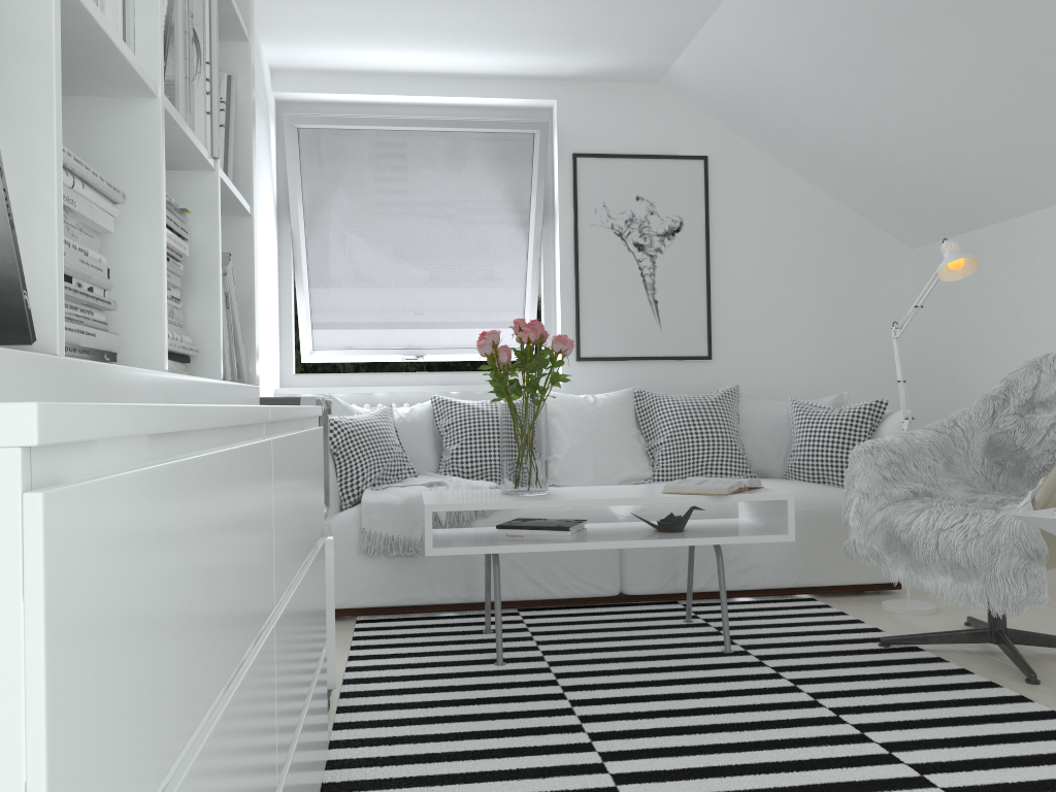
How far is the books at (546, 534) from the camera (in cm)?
309.4
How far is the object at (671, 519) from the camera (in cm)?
314.4
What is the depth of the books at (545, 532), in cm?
309.6
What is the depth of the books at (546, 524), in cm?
310.2
